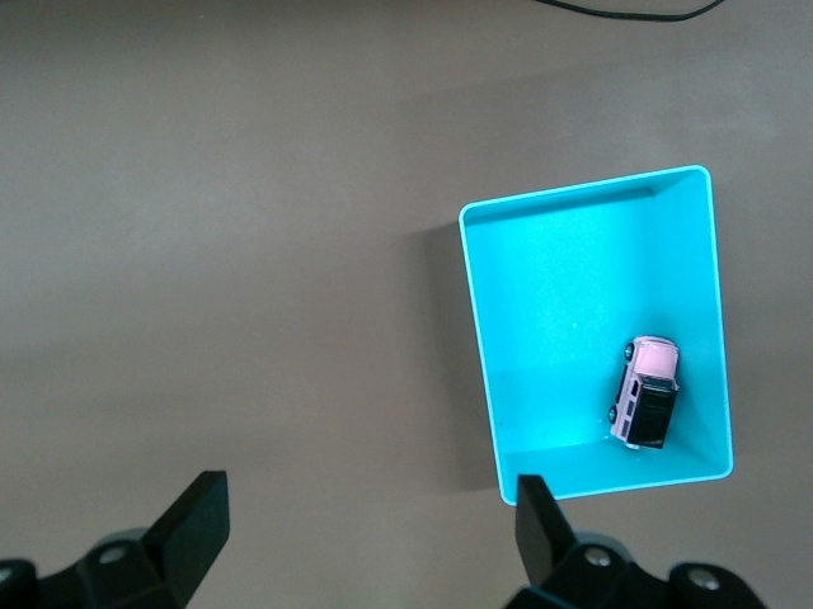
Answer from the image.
* **claw tip to the turquoise bin @ x=558, y=329 distance:** 42 centimeters
* **the pink jeep toy @ x=647, y=392 fingertip range:** 41 centimeters
